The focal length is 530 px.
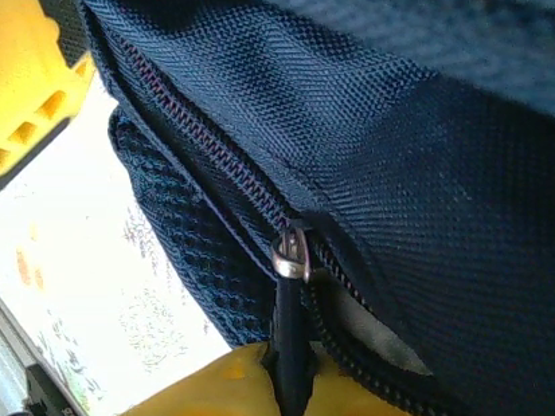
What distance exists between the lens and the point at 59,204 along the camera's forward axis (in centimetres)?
35.6

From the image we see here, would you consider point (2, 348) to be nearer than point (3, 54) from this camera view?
No

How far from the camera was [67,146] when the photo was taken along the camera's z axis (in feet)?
1.073

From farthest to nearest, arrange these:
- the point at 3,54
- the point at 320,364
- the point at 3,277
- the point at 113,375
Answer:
the point at 3,277
the point at 113,375
the point at 3,54
the point at 320,364

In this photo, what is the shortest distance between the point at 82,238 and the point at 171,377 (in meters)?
0.114

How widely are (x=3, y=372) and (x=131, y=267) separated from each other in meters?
0.384

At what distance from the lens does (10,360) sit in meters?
0.549

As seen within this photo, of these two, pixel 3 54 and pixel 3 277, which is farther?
pixel 3 277

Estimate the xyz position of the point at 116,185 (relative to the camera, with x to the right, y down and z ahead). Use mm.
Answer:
(-86, -12, 282)

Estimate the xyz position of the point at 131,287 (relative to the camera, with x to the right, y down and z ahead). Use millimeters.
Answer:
(-80, 43, 291)

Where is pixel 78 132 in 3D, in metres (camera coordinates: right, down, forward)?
(-0.118, -0.045, 0.310)

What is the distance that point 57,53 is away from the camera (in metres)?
0.140

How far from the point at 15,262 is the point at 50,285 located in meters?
0.093

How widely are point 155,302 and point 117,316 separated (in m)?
0.054

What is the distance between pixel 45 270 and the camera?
410 millimetres

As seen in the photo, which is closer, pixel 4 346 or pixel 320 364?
pixel 320 364

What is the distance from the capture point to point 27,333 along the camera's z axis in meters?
0.479

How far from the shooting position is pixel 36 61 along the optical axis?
141mm

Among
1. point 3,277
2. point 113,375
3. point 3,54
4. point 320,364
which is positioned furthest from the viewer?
point 3,277

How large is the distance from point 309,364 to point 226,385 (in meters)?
0.013

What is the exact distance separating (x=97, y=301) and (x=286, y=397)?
28.6 cm

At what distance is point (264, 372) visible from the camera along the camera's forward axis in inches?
3.22

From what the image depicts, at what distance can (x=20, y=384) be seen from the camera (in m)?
0.521
